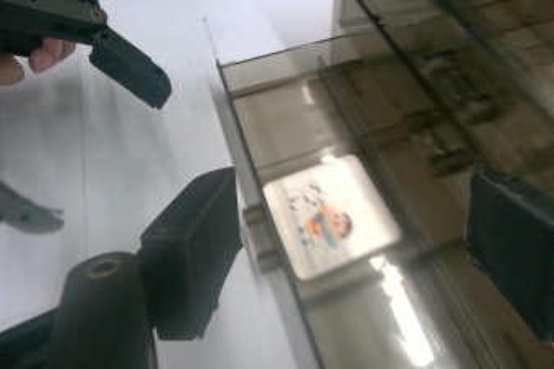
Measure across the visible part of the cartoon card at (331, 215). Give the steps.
Actual size ≈ 5.7 cm
Endpoints: (312, 168), (351, 261)
Apparent size = √((351 − 312)² + (261 − 168)²) = 101 px
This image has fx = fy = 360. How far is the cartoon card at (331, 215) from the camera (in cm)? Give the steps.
Depth = focal length × actual size / apparent size = 360 × 5.7 / 101 = 20.3 cm
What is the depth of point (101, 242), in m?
0.182
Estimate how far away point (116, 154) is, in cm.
21.2
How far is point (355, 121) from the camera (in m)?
0.230
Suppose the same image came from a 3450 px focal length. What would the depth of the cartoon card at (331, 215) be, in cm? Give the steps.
Depth = focal length × actual size / apparent size = 3450 × 5.7 / 101 = 194.7 cm
